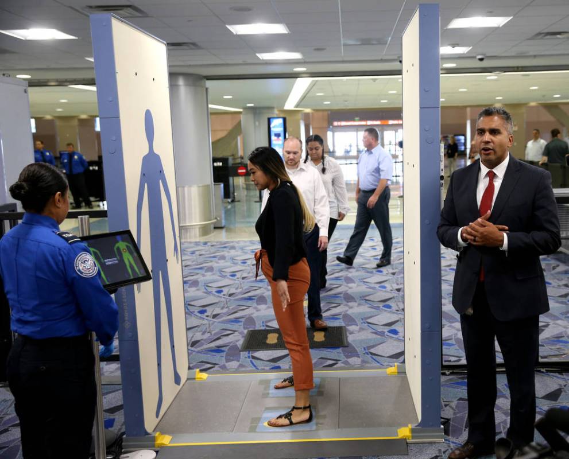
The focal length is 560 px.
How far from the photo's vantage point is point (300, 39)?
25.9ft

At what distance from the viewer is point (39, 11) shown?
19.5 feet

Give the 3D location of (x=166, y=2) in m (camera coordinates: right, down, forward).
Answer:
(-1.21, -2.34, 5.77)

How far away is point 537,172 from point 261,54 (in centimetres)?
729

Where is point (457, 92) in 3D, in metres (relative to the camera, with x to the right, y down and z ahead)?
(5.65, -4.49, 18.34)

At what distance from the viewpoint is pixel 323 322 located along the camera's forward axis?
490cm

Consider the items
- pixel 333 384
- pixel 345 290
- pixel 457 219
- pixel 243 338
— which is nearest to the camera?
pixel 457 219

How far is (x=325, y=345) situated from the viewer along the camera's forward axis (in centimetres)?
457

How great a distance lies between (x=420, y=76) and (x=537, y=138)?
575 inches

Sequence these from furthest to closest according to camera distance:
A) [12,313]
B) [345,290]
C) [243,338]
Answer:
[345,290] → [243,338] → [12,313]

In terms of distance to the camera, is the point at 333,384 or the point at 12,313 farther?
the point at 333,384

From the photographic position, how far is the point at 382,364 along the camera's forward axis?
417 cm

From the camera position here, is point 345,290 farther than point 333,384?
Yes

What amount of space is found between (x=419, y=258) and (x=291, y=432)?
47.5 inches

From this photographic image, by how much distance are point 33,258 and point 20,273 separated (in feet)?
0.27

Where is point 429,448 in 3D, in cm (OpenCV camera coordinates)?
(76, 115, 294)

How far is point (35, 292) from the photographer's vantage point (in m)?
2.01

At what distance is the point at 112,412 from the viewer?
3.57 meters

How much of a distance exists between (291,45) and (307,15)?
1.86 meters

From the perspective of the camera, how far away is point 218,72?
10.6 m

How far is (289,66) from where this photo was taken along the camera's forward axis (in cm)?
1049

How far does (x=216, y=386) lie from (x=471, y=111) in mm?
28527

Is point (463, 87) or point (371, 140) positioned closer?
point (371, 140)
